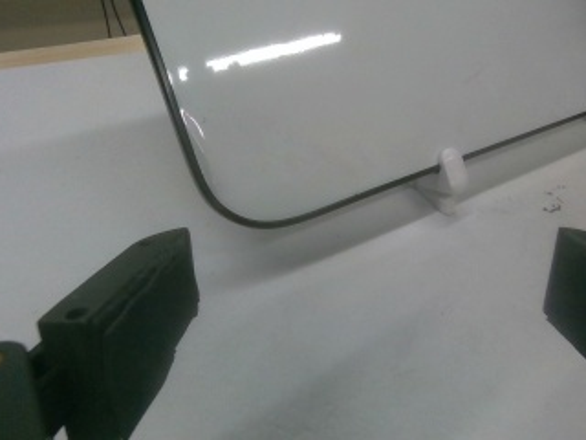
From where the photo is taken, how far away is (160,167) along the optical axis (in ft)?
0.79

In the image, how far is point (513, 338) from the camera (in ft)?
0.52

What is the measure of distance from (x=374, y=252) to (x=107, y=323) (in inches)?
5.81

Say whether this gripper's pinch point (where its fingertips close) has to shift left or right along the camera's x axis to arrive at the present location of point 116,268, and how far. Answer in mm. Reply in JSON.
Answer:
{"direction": "left", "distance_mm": 53}

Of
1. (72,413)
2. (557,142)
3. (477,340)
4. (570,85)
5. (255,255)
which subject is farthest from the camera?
(557,142)

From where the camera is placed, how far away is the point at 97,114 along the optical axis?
0.28 metres

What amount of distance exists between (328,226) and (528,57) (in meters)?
0.15

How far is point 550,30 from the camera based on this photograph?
8.66 inches

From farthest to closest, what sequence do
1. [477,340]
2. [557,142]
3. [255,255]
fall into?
1. [557,142]
2. [255,255]
3. [477,340]

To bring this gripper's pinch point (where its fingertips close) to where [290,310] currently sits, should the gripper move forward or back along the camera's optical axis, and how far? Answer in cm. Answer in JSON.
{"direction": "forward", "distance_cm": 6.1}

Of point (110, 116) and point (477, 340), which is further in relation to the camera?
point (110, 116)

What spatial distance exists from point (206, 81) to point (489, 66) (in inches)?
5.93

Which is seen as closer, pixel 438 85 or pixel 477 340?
pixel 477 340

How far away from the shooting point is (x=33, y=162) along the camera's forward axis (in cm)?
24.6

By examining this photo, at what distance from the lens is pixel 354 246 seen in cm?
19.7

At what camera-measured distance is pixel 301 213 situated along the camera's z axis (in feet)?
0.57

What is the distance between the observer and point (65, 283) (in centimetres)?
18.7

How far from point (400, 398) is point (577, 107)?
0.695 ft

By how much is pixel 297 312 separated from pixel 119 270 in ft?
0.35

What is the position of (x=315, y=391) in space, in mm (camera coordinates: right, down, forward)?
(9, 65, 149)

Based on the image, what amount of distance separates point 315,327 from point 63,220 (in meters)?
0.14

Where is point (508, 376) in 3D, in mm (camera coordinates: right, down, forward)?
(85, 62, 149)

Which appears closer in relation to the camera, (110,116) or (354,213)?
(354,213)

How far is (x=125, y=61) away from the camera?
331 mm

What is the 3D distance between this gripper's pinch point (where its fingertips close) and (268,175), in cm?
6.9

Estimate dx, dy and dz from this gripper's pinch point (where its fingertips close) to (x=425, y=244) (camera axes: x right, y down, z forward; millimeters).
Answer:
(47, 5, 84)

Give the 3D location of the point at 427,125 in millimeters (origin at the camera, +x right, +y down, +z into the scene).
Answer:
(67, -47, 193)
